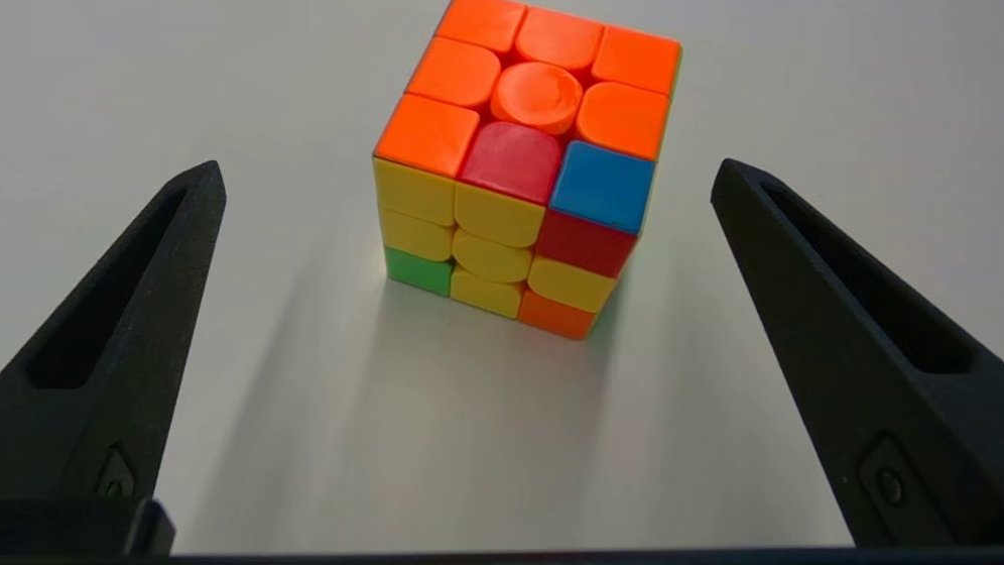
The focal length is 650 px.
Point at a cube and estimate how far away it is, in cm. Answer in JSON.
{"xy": [523, 134], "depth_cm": 13.4}
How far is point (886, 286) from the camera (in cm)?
8.7
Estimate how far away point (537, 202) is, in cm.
12.6
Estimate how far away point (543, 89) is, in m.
0.14
